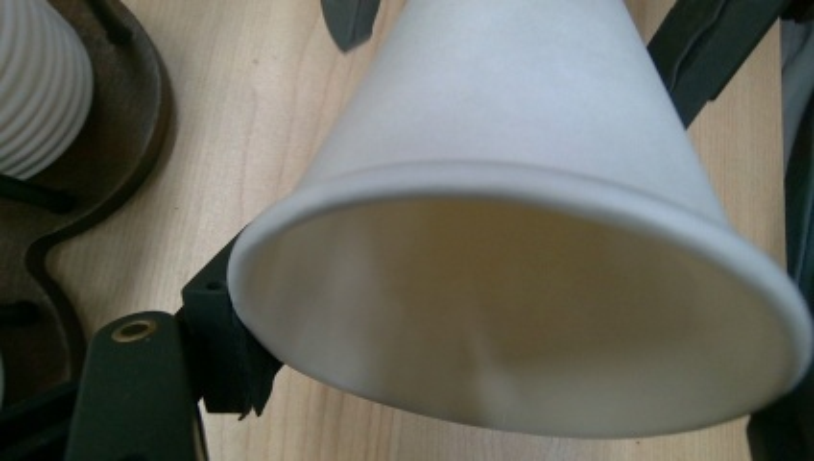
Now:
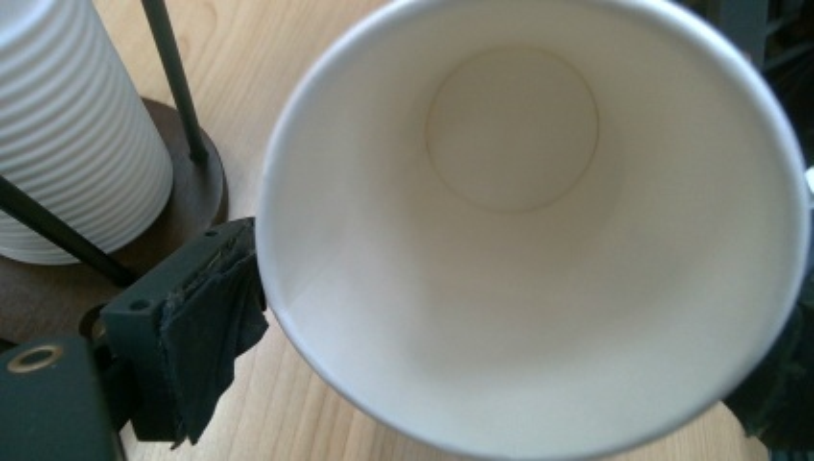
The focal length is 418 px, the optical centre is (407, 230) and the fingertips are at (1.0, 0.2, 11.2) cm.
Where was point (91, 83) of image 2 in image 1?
out of view
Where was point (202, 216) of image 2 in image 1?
[142, 115]
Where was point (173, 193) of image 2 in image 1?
[97, 91]
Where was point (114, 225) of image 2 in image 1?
[25, 142]
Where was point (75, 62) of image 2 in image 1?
out of view
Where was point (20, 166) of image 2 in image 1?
out of view
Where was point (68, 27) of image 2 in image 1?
out of view
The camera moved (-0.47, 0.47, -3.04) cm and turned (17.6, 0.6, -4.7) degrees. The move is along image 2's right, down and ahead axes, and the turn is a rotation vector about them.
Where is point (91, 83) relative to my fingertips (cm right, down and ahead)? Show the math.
Same point in image 1: out of view, so can't triangulate
Depth: about 12.2 cm
Right of the camera = (x - centre x) * depth / focal length = (91 - 407) * 12.2 / 418 = -9.2 cm
Down from the camera = (y - centre y) * depth / focal length = (83 - 230) * 12.2 / 418 = -4.3 cm
Offset = (right, down, depth) - fingertips = (-9.2, -4.3, 12.2) - (1.0, 0.2, 11.2) = (-10.2, -4.5, 1.0) cm
Between the fingers? no
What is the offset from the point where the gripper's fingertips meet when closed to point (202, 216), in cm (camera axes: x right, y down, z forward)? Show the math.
Same point in image 1: (142, 115)
Lens distortion: small
Corrected for the turn = (142, 115) rotated by (-17.6, -0.6, 4.7) degrees = (152, 225)
Shift in x = 152 - 202 = -50 px
Pixels from centre = 152 - 407 = -255 px
Depth = (focal length * move right - pixels from centre * move ahead) / shift = (418 * (-0.47) - (-255) * (-3.04)) / (-50) = (-196.46 - 775.2) / (-50) = -971.66 / (-50) = 19.4 cm
Right of the camera = (x - centre x) * depth / focal length = (202 - 407) * 19.4 / 418 = -9.5 cm
Down from the camera = (y - centre y) * depth / focal length = (216 - 230) * 19.4 / 418 = -0.6 cm
Offset = (right, down, depth) - fingertips = (-9.5, -0.6, 19.4) - (1.0, 0.2, 11.2) = (-10.5, -0.8, 8.2) cm
Between the fingers? no
